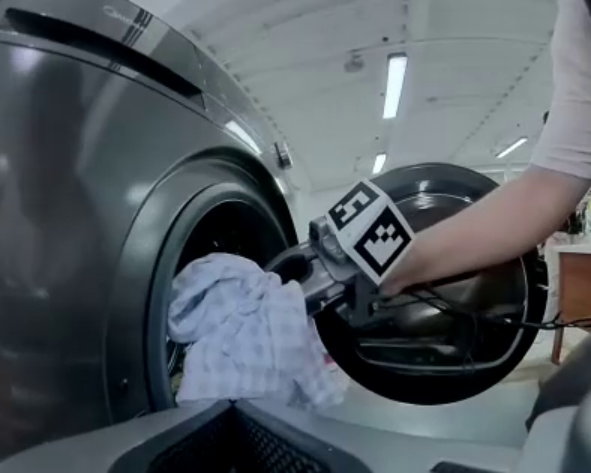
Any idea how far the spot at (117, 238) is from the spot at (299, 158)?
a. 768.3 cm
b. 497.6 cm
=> b.
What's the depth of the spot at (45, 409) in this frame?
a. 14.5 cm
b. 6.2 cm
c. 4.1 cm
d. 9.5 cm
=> c.
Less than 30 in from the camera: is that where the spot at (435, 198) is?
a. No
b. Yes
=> b.
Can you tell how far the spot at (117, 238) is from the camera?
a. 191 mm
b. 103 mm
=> b.
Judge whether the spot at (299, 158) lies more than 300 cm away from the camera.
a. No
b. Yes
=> b.
